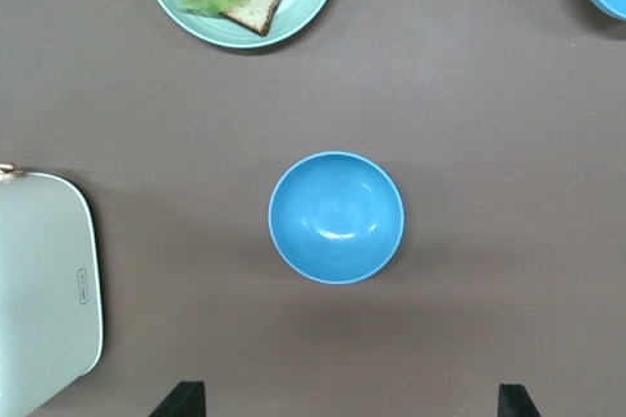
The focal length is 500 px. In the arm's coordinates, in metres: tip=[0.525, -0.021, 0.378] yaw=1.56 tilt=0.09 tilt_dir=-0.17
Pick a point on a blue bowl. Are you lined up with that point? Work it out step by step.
Blue bowl: at (334, 209)
Where the gripper would land: (380, 206)
Offset right in the picture ≈ -0.049 m
Offset up in the picture ≈ -0.004 m
Picture right, in the arm's axes = (cos(yaw), sin(yaw)) = (cos(1.56), sin(1.56)) = (0.011, 1.000)
Picture up, in the arm's axes = (-sin(yaw), cos(yaw)) = (-1.000, 0.011)
Move = offset right × picture right + offset up × picture up = -0.049 × (0.011, 1.000) + (-0.004) × (-1.000, 0.011) = (0.003, -0.049) m
Goal = tip + move = (0.525, -0.021) + (0.003, -0.049) = (0.528, -0.070) m
Distance to move = √(0.003² + (-0.049)²) = 0.049 m
Lined up (within 0.02 m)? 0.049 ≥ 0.02, so no
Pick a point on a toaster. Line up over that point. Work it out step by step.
Toaster: at (36, 278)
Where the gripper would land: (380, 206)
Offset right in the picture ≈ -0.312 m
Offset up in the picture ≈ -0.045 m
Picture right, in the arm's axes = (cos(yaw), sin(yaw)) = (cos(1.56), sin(1.56)) = (0.011, 1.000)
Picture up, in the arm's axes = (-sin(yaw), cos(yaw)) = (-1.000, 0.011)
Move = offset right × picture right + offset up × picture up = -0.312 × (0.011, 1.000) + (-0.045) × (-1.000, 0.011) = (0.042, -0.312) m
Goal = tip + move = (0.525, -0.021) + (0.042, -0.312) = (0.567, -0.333) m
Distance to move = √(0.042² + (-0.312)²) = 0.315 m
Lined up already (within 0.02 m)? 0.315 ≥ 0.02, so no
